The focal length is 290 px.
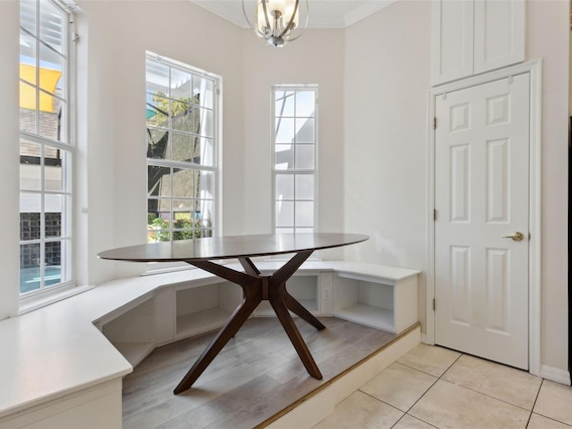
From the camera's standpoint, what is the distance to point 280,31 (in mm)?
1678

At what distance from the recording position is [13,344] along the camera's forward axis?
1.38 metres

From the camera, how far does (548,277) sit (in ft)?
6.59

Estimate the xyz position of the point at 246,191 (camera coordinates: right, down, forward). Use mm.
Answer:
(-457, -265, 3381)

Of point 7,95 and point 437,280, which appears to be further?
point 437,280

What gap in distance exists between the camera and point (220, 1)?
304cm

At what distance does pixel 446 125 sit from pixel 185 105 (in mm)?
2557

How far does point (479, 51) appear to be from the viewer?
227 cm

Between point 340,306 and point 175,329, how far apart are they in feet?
5.22

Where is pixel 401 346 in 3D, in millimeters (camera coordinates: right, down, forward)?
(986, 1128, 2413)

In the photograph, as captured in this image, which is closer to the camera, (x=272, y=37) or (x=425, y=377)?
(x=272, y=37)

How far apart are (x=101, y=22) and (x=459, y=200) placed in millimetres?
3319

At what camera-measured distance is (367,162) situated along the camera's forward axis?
10.1 feet

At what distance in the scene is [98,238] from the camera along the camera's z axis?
2.37 metres

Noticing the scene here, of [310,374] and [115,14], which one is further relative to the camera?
[115,14]

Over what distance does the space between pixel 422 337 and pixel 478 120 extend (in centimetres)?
198

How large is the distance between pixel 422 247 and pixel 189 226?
7.67ft

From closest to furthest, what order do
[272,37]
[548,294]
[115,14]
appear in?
1. [272,37]
2. [548,294]
3. [115,14]

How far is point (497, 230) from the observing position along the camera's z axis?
2217 millimetres

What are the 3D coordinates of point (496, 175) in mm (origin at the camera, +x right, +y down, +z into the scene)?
(1682, -309, 2219)

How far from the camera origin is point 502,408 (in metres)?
1.72

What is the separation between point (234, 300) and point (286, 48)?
2.82 m

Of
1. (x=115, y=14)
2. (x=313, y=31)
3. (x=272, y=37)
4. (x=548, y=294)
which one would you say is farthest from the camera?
(x=313, y=31)
